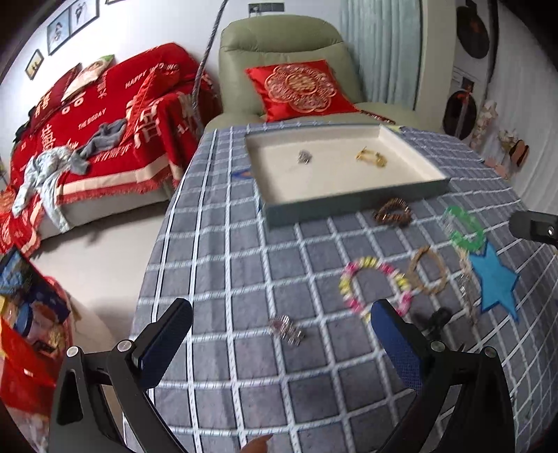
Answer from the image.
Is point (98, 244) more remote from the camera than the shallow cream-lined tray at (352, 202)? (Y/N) Y
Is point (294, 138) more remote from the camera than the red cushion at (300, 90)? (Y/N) N
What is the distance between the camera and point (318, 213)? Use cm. 23.7
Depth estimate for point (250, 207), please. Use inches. 10.5
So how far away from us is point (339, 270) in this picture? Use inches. 7.9
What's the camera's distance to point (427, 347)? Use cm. 6.2
